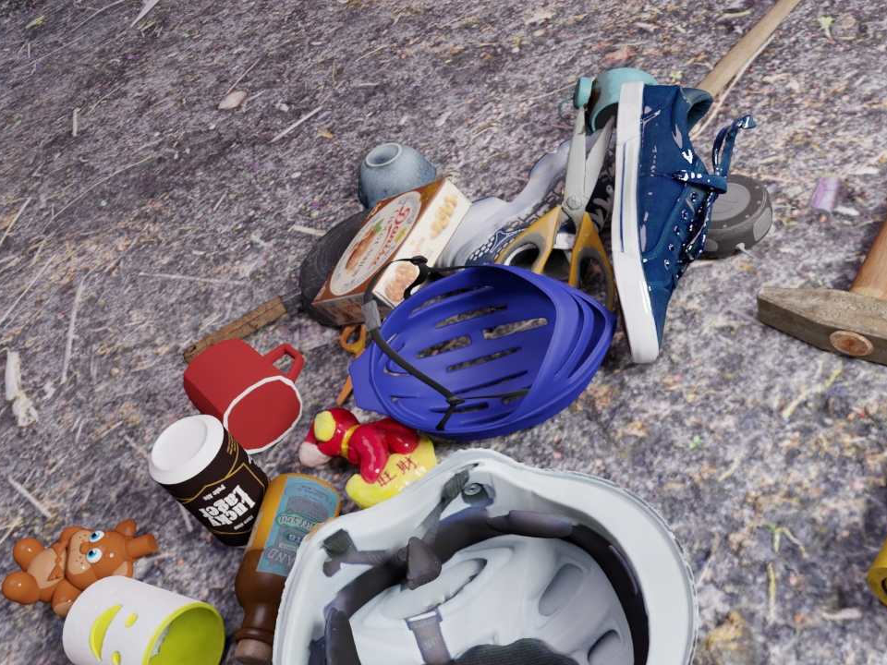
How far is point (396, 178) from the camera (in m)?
1.069
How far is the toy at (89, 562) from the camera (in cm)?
80.3
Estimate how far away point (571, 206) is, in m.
0.826
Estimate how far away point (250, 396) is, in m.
0.840
